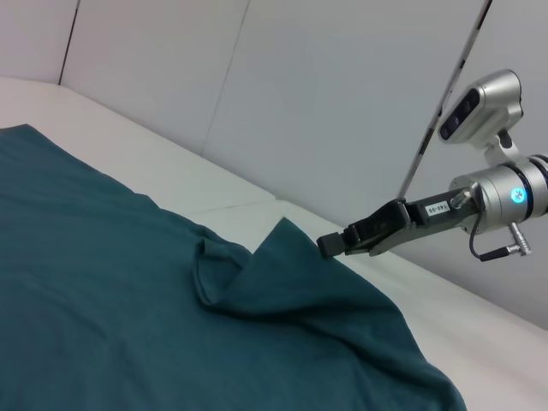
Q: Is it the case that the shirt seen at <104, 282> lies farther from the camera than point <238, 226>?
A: No.
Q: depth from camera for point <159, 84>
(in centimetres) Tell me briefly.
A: Seen from the camera, point <159, 84> lies at a depth of 102.5 centimetres.
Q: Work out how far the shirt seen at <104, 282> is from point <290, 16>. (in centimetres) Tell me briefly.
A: The actual distance between the shirt seen at <104, 282> and point <290, 16> is close to 62.7 centimetres.
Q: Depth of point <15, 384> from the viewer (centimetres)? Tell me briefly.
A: Seen from the camera, point <15, 384> lies at a depth of 30.1 centimetres.
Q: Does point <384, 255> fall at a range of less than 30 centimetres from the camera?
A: No.
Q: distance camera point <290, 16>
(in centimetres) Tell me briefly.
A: Point <290, 16> has a depth from the camera of 89.6 centimetres.
